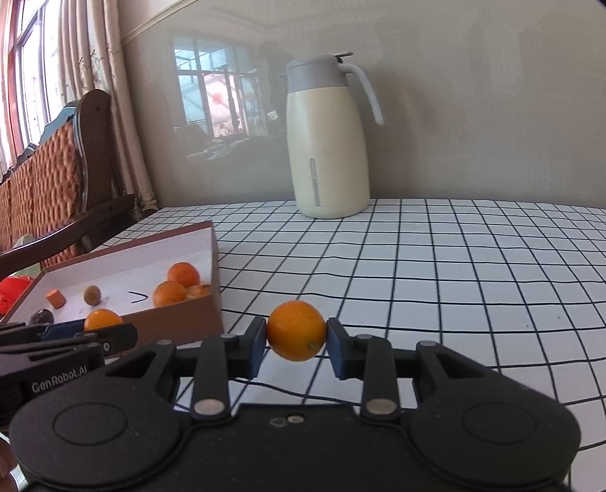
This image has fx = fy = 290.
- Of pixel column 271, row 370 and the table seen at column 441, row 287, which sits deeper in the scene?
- The table seen at column 441, row 287
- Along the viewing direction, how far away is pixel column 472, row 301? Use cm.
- 24.5 cm
